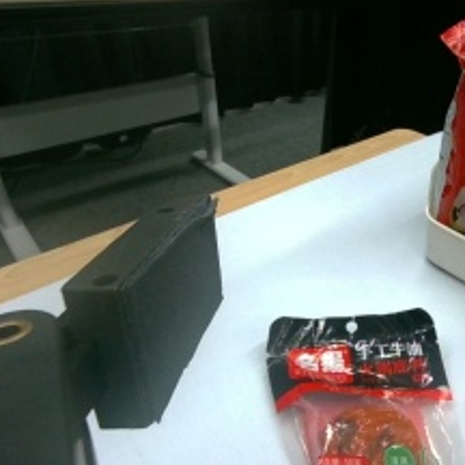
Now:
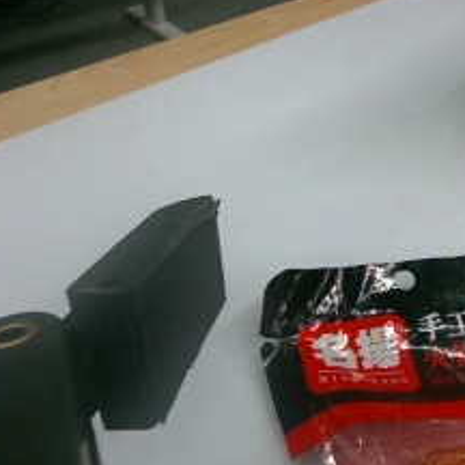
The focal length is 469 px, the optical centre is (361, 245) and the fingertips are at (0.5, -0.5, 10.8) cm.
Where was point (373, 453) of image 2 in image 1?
[321, 409]
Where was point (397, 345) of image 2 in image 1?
[343, 361]
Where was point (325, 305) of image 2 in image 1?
[304, 338]
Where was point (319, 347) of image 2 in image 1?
[299, 360]
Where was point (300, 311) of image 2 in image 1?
[289, 340]
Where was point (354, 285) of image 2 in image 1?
[322, 328]
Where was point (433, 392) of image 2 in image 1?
[360, 384]
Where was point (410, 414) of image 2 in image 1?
[345, 394]
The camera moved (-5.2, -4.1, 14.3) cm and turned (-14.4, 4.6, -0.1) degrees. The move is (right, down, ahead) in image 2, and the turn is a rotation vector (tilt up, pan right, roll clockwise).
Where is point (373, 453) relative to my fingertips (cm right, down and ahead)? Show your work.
Same point in image 1: (321, 409)
Lens distortion: small
With the camera's turn undone = (321, 409) rotated by (14.4, -4.6, 0.1) degrees = (286, 286)
Parallax in y = 286 − 453 = -167 px
Pixels from centre = 286 − 245 = 41 px
Depth = (focal length × move down − pixels from centre × move ahead) / parallax = (469 × (-4.1) − 41 × 14.3) / (-167) = (-1922.9 − 586.3) / (-167) = -2509.2 / (-167) = 15.0 cm
Right of the camera = (x − centre x) × depth / focal length = (373 − 361) × 15.0 / 469 = 0.4 cm
Down from the camera = (y − centre y) × depth / focal length = (453 − 245) × 15.0 / 469 = 6.7 cm
Offset = (right, down, depth) − fingertips = (0.4, 6.7, 15.0) − (0.5, -0.5, 10.8) = (-0.1, 7.2, 4.2) cm
Between the fingers? no
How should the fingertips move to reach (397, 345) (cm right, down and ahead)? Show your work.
Same point in image 1: (343, 361)
Lens distortion: small
With the camera's turn undone = (343, 361) rotated by (14.4, -4.6, 0.1) degrees = (306, 241)
Parallax in y = 241 − 345 = -104 px
Pixels from centre = 241 − 245 = -4 px
Depth = (focal length × move down − pixels from centre × move ahead) / parallax = (469 × (-4.1) − (-4) × 14.3) / (-104) = (-1922.9 − (-57.2)) / (-104) = -1865.7 / (-104) = 17.9 cm
Right of the camera = (x − centre x) × depth / focal length = (397 − 361) × 17.9 / 469 = 1.4 cm
Down from the camera = (y − centre y) × depth / focal length = (345 − 245) × 17.9 / 469 = 3.8 cm
Offset = (right, down, depth) − fingertips = (1.4, 3.8, 17.9) − (0.5, -0.5, 10.8) = (0.9, 4.3, 7.1) cm
Between the fingers? no
